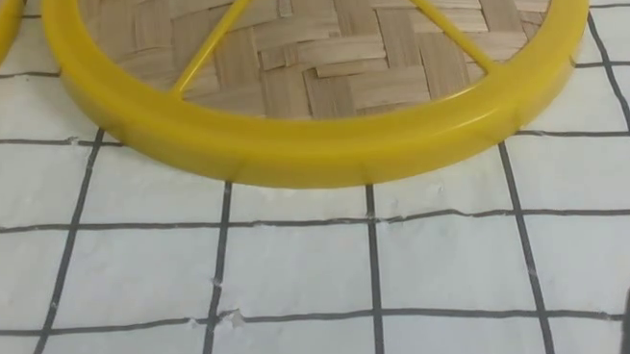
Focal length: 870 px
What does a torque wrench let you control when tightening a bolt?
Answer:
The amount of torque applied
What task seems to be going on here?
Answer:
Unclear from this view
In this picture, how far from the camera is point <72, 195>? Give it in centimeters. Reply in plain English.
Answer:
Somewhere near 30.6 cm.
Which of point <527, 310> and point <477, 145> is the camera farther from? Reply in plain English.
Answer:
Point <477, 145> lies farther out.
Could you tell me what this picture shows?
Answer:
A round yellow-rimmed item with a woven, straw-coloured center rests on a white surface with a dark grid pattern.
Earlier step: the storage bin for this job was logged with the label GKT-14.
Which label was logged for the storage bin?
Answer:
The storage bin was logged with the label GKT-14.
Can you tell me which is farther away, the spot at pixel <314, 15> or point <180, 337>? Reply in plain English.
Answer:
I think the spot at pixel <314, 15>.
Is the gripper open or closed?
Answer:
Can't tell; no gripper is clearly visible
